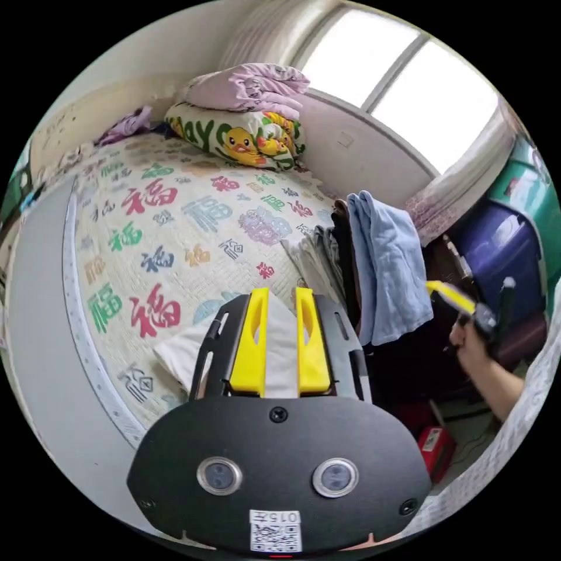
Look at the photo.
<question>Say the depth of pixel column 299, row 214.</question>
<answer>647 millimetres</answer>
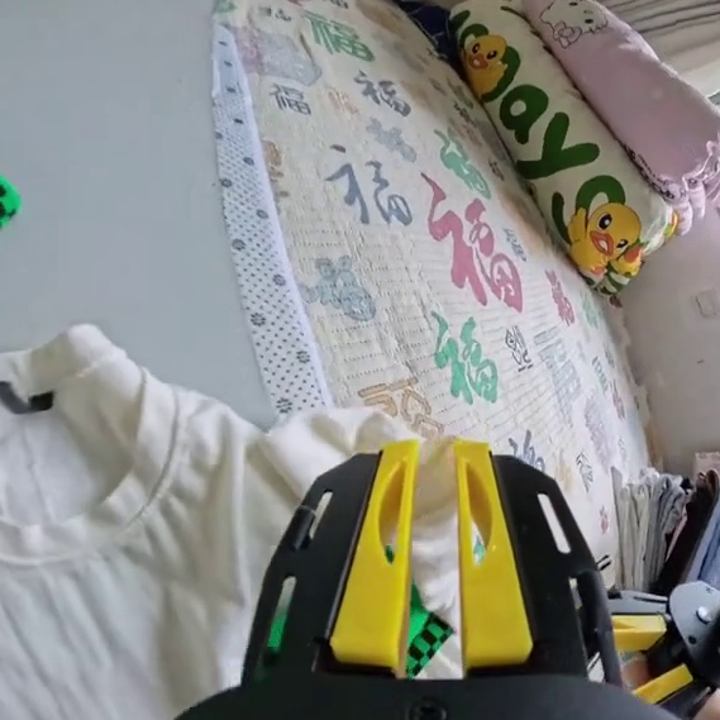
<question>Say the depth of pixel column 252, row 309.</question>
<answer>249 millimetres</answer>
